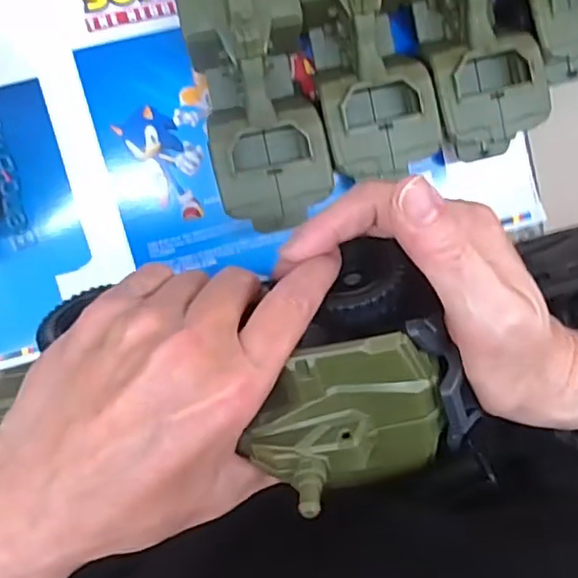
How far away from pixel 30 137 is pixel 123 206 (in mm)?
84

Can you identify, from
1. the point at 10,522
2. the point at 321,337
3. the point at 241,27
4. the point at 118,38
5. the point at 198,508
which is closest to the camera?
the point at 10,522

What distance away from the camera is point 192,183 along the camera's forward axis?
18.75 inches

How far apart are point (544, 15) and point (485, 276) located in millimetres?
305

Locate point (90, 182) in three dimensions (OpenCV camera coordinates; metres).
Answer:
(-0.151, -0.081, 0.468)

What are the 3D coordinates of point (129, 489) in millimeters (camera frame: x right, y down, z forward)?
(-49, 62, 198)

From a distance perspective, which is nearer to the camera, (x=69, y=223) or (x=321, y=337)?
(x=321, y=337)

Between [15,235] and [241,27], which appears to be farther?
[15,235]

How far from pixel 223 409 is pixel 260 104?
269 mm

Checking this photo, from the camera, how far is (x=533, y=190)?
501mm

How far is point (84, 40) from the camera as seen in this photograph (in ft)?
1.455

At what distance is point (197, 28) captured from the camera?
394mm

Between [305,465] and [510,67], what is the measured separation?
34.2 centimetres

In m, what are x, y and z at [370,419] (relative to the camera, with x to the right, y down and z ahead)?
(0.029, 0.046, 0.226)

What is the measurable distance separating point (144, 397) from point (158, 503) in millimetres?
35

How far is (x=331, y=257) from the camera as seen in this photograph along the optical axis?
242mm

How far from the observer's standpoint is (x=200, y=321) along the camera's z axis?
0.212 meters

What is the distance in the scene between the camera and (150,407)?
19.8cm

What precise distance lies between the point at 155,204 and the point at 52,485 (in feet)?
1.007

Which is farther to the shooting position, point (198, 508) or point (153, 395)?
point (198, 508)

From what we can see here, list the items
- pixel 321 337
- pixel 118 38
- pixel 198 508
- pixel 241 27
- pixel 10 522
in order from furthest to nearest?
pixel 118 38 > pixel 241 27 > pixel 321 337 > pixel 198 508 > pixel 10 522

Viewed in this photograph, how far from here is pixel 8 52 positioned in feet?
1.449

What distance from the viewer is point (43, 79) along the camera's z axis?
0.447 meters
